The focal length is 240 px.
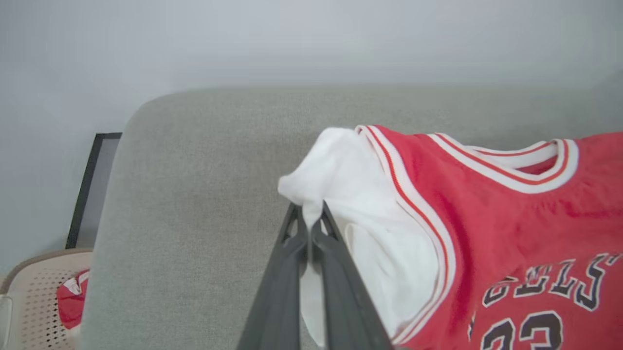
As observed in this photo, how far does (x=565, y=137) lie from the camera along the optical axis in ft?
1.068

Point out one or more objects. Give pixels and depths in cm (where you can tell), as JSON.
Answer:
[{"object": "pale wall", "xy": [292, 38], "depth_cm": 37.9}, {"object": "grey cushion", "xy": [195, 170], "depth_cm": 30.0}, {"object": "beige perforated basket", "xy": [29, 291]}, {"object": "cloth", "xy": [310, 218]}]

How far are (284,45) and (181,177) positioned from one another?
26.1cm

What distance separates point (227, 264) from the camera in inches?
10.29

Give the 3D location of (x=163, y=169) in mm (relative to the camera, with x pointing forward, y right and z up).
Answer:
(305, -190, -3)

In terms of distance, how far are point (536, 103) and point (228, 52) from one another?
0.498 metres

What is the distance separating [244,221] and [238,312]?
0.309ft

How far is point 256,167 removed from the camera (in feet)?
0.976

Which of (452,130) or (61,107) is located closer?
(452,130)

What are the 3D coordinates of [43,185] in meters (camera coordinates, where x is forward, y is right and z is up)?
(0.485, -0.576, -0.038)

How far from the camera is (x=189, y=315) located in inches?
9.76

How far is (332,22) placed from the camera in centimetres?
35.7

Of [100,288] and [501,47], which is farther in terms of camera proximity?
[501,47]

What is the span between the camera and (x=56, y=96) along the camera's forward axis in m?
0.466

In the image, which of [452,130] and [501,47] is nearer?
[452,130]

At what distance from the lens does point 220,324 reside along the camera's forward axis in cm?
24.4

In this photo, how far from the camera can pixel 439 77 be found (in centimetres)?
47.2

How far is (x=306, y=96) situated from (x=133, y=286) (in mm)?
315
